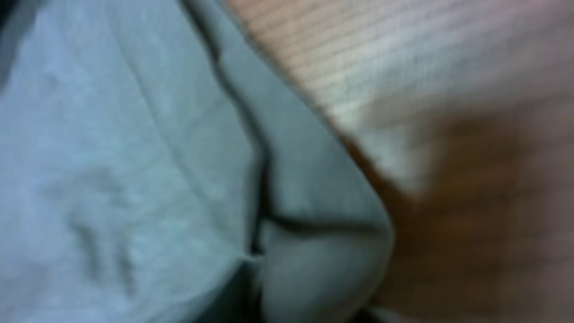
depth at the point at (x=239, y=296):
6.5 cm
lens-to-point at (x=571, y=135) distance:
7.8 cm
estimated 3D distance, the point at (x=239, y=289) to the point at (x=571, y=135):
9.7 cm
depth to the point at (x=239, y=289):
6.8 cm
